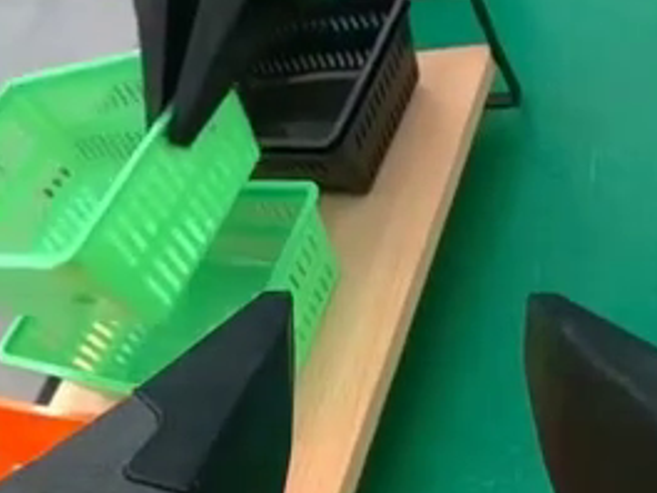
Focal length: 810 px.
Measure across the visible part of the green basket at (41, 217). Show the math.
Real size ≈ 11.5 cm
Edge pixels: (19, 312), (120, 57)
Size in pixels = √((120 - 19)² + (312 - 57)²) = 274 px
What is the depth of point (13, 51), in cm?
300.8
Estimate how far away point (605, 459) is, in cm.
8.2
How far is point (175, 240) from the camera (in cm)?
30.1
